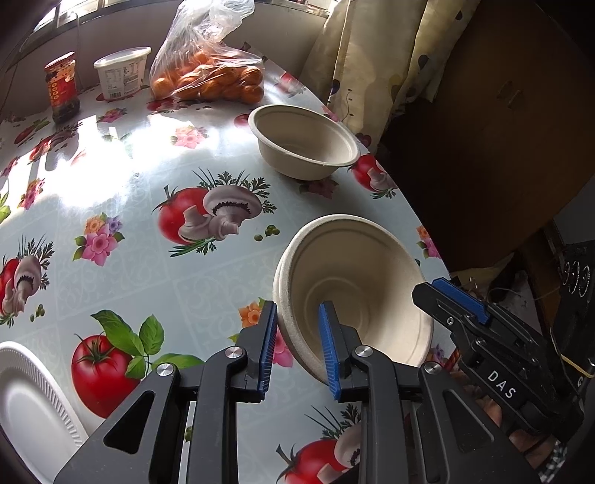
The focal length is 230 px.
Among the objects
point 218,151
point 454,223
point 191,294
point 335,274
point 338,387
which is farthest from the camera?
point 454,223

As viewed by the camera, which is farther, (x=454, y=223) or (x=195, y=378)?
(x=454, y=223)

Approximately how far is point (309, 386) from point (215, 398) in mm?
122

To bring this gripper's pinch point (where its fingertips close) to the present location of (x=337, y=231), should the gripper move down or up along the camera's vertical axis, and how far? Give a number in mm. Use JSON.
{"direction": "up", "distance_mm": 49}

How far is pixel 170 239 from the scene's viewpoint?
17.8 centimetres

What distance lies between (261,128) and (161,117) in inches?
6.75

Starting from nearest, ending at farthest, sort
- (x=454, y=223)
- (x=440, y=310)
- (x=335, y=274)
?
(x=440, y=310)
(x=335, y=274)
(x=454, y=223)

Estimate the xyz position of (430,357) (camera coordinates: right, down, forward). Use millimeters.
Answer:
(143, 114, 193)

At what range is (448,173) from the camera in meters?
0.705

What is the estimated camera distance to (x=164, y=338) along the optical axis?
13.9 cm

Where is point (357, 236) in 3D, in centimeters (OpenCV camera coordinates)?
(5.0, -1.1, 18.1)

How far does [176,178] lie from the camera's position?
0.210m

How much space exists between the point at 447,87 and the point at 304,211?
2.896 feet

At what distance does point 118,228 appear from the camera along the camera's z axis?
16.4 centimetres

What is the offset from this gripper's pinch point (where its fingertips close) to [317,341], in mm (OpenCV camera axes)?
(16, 34, 32)

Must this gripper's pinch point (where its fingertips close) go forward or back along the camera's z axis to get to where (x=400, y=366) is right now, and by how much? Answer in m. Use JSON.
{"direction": "back", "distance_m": 0.058}

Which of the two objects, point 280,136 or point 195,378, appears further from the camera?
point 280,136

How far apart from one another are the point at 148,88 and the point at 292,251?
0.455 m

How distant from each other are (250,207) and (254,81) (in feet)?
0.834

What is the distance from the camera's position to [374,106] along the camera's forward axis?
17.02 inches

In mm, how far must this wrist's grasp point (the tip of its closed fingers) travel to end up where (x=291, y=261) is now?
28

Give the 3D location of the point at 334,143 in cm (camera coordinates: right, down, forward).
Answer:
(5.0, -13.8, 27.1)

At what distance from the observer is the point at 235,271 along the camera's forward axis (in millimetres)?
183

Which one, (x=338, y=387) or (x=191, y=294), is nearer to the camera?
(x=338, y=387)

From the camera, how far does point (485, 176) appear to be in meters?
0.588

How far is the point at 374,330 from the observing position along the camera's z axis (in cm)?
17.9

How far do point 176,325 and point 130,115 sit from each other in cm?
33.1
